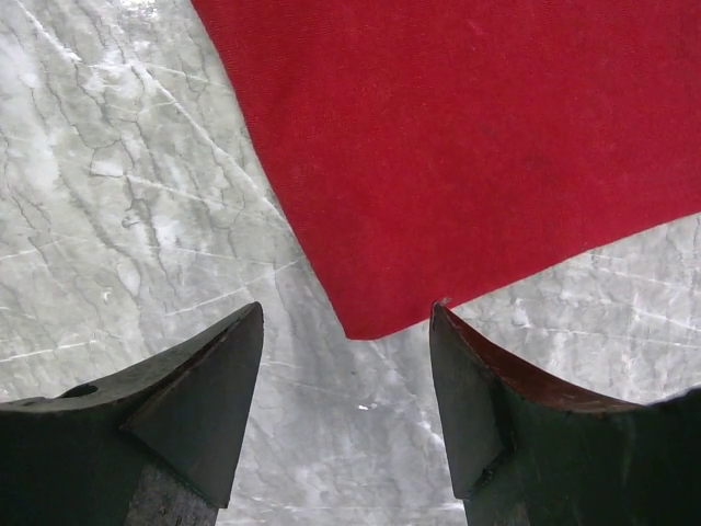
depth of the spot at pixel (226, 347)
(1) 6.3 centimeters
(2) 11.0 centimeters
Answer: (2)
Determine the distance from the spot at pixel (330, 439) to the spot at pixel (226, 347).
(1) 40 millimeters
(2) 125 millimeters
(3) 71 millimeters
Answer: (2)
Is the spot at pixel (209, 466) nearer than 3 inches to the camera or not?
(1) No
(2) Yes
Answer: (1)
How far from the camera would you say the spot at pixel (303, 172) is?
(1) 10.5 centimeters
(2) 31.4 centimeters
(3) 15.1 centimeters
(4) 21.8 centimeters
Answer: (3)
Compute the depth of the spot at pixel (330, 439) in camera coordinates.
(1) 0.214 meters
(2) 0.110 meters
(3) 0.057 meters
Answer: (1)
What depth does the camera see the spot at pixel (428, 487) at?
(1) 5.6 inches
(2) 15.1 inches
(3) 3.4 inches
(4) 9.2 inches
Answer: (4)
